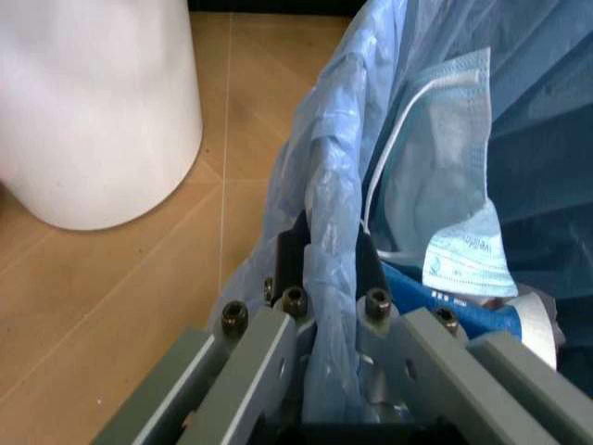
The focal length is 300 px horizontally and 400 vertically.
What's the camera's distance to the point at [410, 93] (meters)?
0.179m
Of the two, the point at [226, 85] and the point at [523, 299], which one is farther back?
the point at [226, 85]
With the point at [295, 206] as zero, what's the depth of the point at [19, 286] (meters)?
0.320m
How far from the camera would you say the point at [264, 127] is (meters)?
0.638m
Please report the distance between the lens and the point at [545, 71]. I need it in meters.
0.169m
If you stretched a string from the point at [19, 286] straight to the point at [295, 206], how long would it be (meters)?
0.533m
need distance the point at [226, 85] to the point at [410, 93]
I need it in meters.
0.579m
